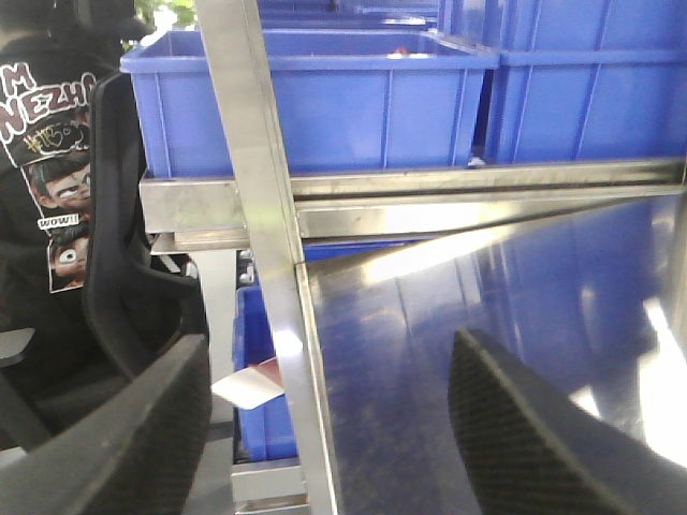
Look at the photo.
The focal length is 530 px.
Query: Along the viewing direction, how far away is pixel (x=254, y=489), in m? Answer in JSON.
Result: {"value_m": 0.976}
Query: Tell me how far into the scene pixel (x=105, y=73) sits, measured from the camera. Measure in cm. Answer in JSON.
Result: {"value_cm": 102.4}
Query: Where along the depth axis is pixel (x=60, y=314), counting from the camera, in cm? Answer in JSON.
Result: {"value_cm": 103.0}
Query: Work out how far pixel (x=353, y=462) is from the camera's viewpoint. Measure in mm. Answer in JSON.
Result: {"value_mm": 403}
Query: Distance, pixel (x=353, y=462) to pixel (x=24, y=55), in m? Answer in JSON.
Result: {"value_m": 0.919}
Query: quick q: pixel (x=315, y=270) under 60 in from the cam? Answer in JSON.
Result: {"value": true}
